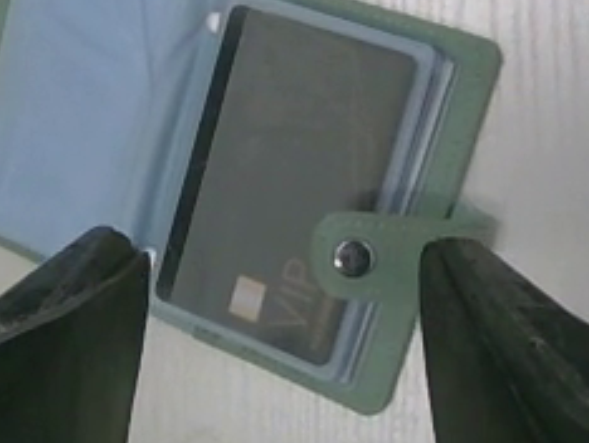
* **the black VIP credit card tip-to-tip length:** 8.5cm.
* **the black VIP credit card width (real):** 5.2cm.
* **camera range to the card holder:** 27.7cm.
